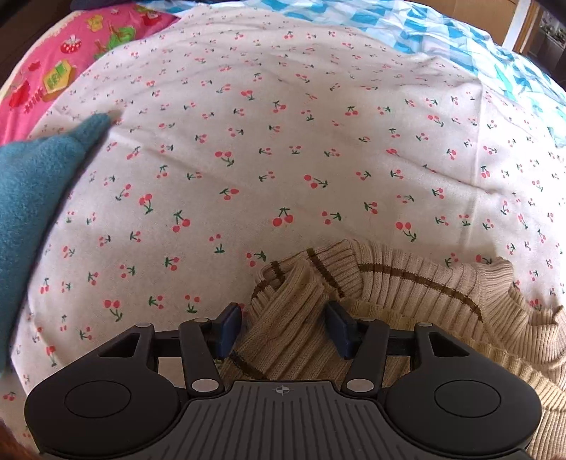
Q: Which is farther away in this picture, the spot at pixel x=365, y=103 or the spot at pixel x=298, y=186?
A: spot at pixel x=365, y=103
Q: Let me know the depth of the spot at pixel x=228, y=97. [cm]
A: 24.1
Q: please estimate depth for the spot at pixel x=396, y=97
[cm]
A: 23.5
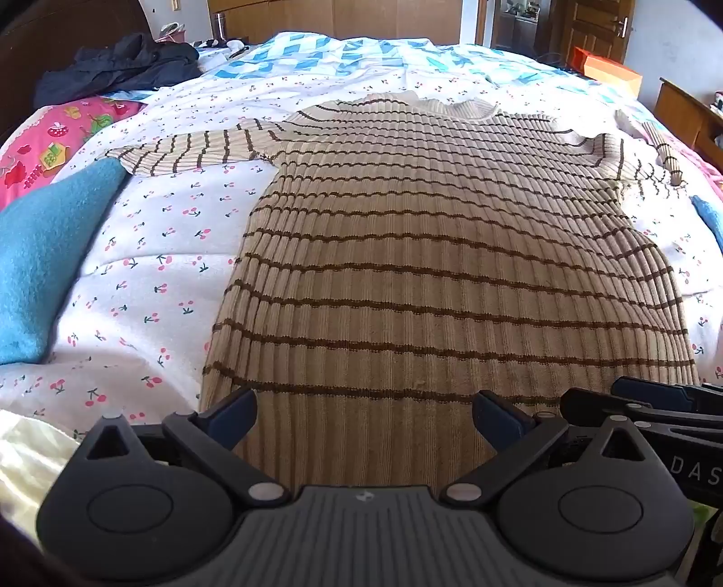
Q: Which is farther away in this picture, the spot at pixel x=565, y=259 or the spot at pixel x=350, y=184?
A: spot at pixel x=350, y=184
Q: Let me know the depth of the spot at pixel x=383, y=169. [cm]
A: 29.4
Q: please estimate depth for the spot at pixel x=341, y=191
[cm]
A: 27.3
